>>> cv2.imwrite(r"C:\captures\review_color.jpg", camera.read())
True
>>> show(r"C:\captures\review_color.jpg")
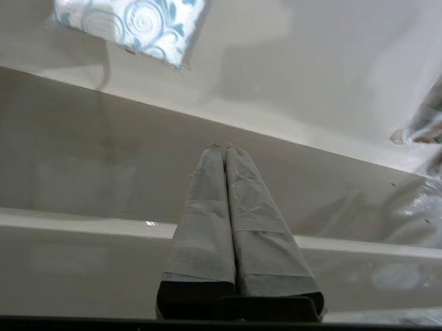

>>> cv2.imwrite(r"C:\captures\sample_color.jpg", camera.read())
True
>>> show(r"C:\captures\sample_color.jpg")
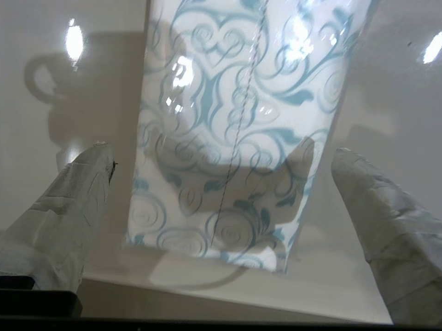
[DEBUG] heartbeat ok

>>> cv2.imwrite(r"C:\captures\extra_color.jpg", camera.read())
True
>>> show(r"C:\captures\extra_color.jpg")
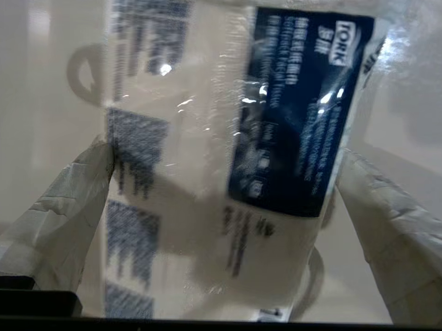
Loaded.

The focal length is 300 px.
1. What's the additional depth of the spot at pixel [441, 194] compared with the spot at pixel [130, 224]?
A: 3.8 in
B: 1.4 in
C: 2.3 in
B
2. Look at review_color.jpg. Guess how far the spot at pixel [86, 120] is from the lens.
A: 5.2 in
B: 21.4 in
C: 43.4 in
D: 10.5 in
D
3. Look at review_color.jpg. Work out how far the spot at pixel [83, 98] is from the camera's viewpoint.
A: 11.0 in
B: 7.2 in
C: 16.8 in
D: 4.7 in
A
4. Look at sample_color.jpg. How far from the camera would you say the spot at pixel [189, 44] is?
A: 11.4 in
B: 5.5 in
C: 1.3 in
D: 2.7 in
B
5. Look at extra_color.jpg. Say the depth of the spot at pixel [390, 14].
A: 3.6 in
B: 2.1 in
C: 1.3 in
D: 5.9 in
D
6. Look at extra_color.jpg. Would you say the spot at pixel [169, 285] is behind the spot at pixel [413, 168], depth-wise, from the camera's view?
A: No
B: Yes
A
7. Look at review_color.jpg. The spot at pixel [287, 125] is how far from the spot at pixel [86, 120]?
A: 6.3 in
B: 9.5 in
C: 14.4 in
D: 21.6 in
B
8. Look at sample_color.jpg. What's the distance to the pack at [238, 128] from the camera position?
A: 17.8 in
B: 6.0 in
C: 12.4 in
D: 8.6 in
B
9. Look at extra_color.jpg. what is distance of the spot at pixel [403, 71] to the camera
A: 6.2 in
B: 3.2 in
A
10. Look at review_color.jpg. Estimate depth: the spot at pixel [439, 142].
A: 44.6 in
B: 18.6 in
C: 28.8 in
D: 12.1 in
B
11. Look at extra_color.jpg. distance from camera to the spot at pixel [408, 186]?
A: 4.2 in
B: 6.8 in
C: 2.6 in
B
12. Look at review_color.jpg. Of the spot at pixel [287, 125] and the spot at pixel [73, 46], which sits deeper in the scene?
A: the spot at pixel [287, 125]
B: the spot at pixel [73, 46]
A
